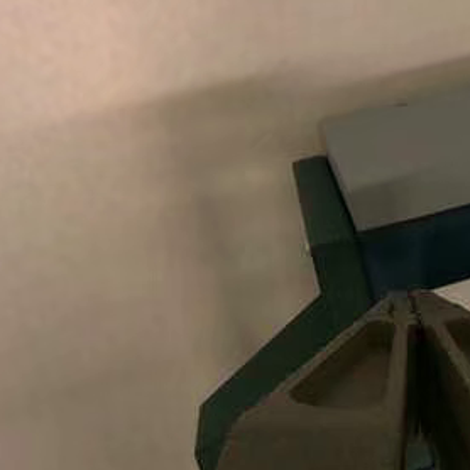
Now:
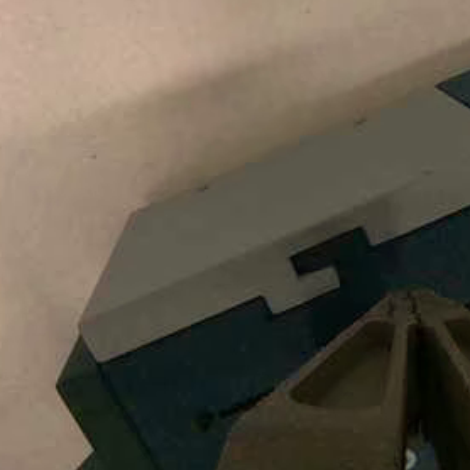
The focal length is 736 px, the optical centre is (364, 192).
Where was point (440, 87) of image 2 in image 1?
out of view
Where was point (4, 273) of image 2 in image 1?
[169, 163]
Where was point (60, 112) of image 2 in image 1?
[261, 10]
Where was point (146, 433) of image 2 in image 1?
hidden
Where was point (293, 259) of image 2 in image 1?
out of view
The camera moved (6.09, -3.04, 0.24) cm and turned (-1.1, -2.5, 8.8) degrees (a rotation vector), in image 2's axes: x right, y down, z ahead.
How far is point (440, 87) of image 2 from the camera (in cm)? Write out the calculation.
Match in image 1: out of view, so can't triangulate
Depth ≈ 21.3 cm
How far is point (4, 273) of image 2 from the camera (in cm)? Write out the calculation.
Match in image 1: (169, 163)
Lens distortion: small
Corrected for the turn = (169, 163) rotated by (1.1, 2.5, -8.8) degrees = (200, 177)
Parallax in x = 200 − 4 = 196 px
Pixels from centre = 200 − 364 = -164 px
Depth = (focal length × move right − pixels from centre × move ahead) ÷ parallax = (736 × 6.09 − (-164) × 0.24) ÷ 196 = (4482.24 − (-39.36)) ÷ 196 = 4521.6 ÷ 196 = 23.1 cm
